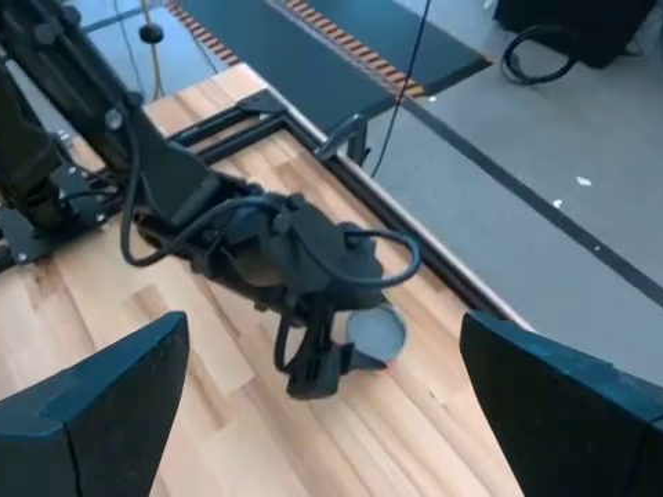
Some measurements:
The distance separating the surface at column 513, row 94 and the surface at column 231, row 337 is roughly 86.0 inches.
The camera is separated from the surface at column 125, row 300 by 21.2 inches.
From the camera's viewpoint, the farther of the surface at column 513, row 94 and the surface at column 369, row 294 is the surface at column 513, row 94.
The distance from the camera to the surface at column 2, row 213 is 22.2 inches.
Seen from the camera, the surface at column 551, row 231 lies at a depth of 71.8 inches.
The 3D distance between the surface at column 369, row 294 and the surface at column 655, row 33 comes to 117.9 inches.
